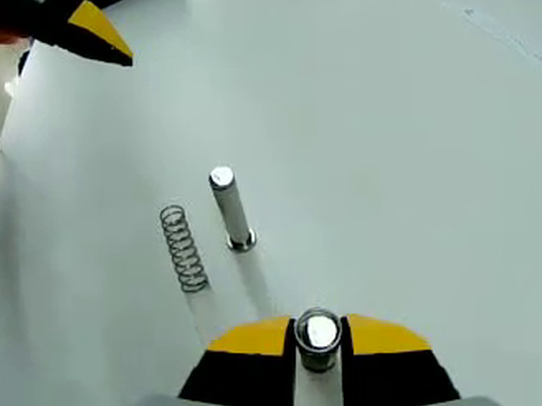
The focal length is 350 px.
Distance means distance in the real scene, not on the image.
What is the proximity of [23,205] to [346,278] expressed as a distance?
24.8 cm

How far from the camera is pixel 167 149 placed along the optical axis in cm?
25.1

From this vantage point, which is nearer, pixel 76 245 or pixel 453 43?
pixel 76 245

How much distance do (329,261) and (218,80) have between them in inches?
7.74

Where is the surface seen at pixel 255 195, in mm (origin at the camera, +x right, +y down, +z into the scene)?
(-10, -5, 219)

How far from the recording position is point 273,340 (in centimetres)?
9.2

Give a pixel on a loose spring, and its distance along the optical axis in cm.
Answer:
[179,246], 19.7 cm

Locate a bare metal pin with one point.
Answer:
(227, 210)

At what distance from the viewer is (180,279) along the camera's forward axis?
18.7 cm

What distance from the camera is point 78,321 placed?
0.176 metres

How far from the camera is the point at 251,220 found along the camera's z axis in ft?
0.683

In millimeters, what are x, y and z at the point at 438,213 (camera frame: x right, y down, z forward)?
(102, 9, 196)

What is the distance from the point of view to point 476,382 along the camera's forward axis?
136 millimetres

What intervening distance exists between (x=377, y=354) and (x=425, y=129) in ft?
0.669

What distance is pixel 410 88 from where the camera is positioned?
27.0cm

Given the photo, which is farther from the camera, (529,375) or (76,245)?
(76,245)

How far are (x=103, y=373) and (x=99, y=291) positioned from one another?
0.166 ft

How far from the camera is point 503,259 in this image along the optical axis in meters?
0.171

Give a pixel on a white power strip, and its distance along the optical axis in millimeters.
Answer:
(527, 50), 304 millimeters

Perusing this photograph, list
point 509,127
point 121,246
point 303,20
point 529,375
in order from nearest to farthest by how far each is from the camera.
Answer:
point 529,375 < point 121,246 < point 509,127 < point 303,20
